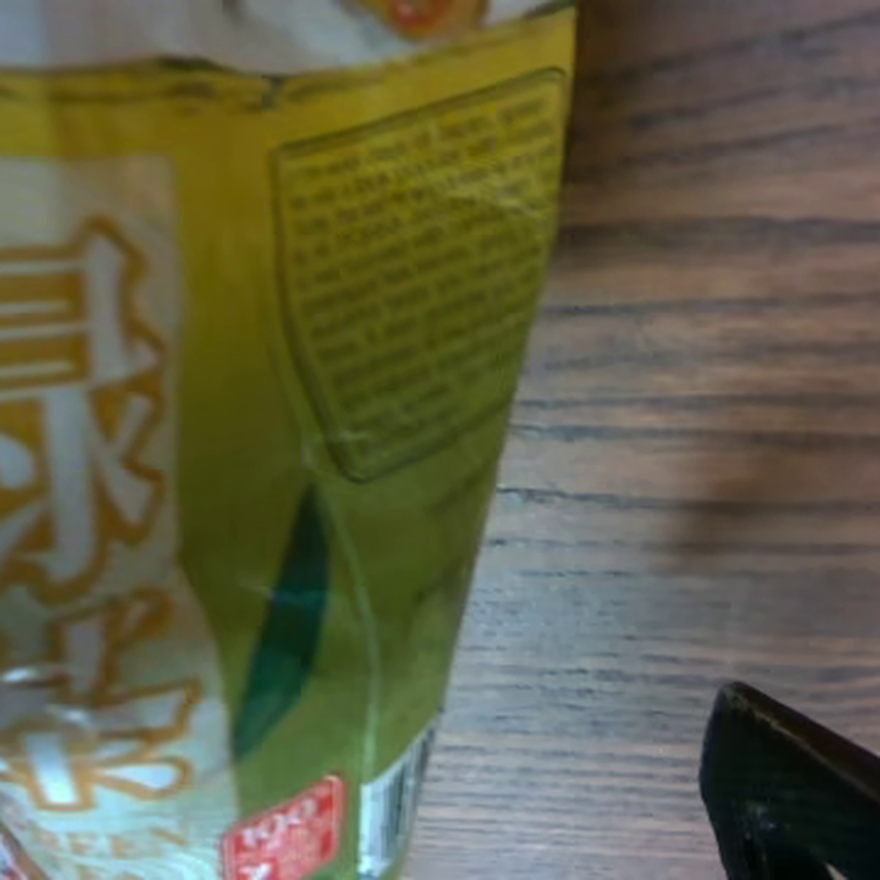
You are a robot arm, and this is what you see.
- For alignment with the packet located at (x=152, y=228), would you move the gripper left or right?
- That's left.
